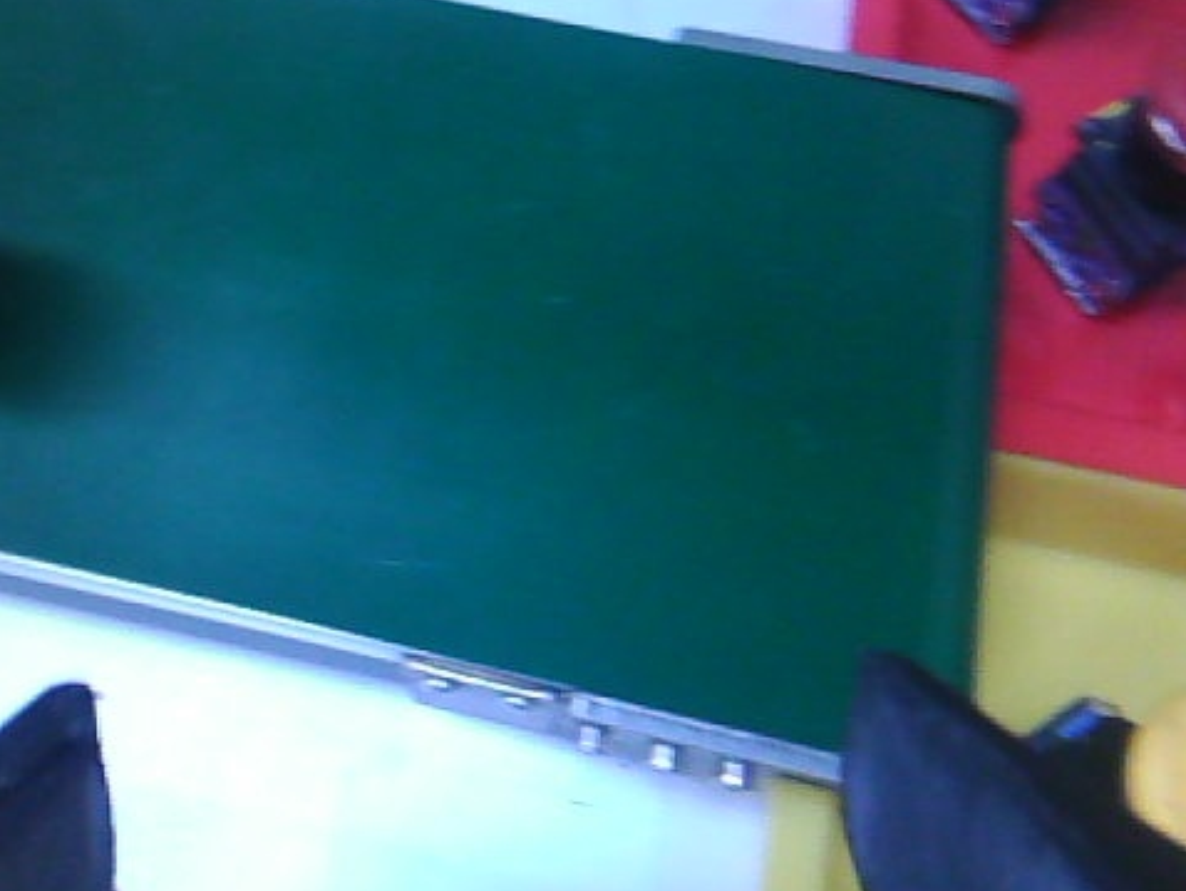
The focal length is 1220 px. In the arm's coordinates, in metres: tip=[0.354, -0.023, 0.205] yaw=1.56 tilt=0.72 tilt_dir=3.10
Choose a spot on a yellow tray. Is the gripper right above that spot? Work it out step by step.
Yellow tray: pixel (1127, 589)
Where the gripper would land: (476, 846)
Gap right in the picture: about 0.167 m
Gap up in the picture: about 0.060 m
Picture right, in the arm's axes = (cos(yaw), sin(yaw)) = (cos(1.56), sin(1.56)) = (0.011, 1.000)
Picture up, in the arm's axes = (-sin(yaw), cos(yaw)) = (-1.000, 0.011)
Move = gap right * picture right + gap up * picture up = 0.167 * (0.011, 1.000) + 0.060 * (-1.000, 0.011) = (-0.058, 0.168) m
Target = tip + move = (0.354, -0.023) + (-0.058, 0.168) = (0.296, 0.145) m
Length of the move = sqrt((-0.058)^2 + 0.168^2) = 0.178 m
Lined up (within 0.02 m)? 0.178 >= 0.02, so no
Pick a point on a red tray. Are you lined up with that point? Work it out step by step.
Red tray: pixel (1154, 390)
Where the gripper would land: (476, 846)
Gap right in the picture: about 0.183 m
Gap up in the picture: about 0.112 m
Picture right, in the arm's axes = (cos(yaw), sin(yaw)) = (cos(1.56), sin(1.56)) = (0.011, 1.000)
Picture up, in the arm's axes = (-sin(yaw), cos(yaw)) = (-1.000, 0.011)
Move = gap right * picture right + gap up * picture up = 0.183 * (0.011, 1.000) + 0.112 * (-1.000, 0.011) = (-0.110, 0.184) m
Target = tip + move = (0.354, -0.023) + (-0.110, 0.184) = (0.244, 0.161) m
Length of the move = sqrt((-0.110)^2 + 0.184^2) = 0.214 m
Lined up (within 0.02 m)? 0.214 >= 0.02, so no
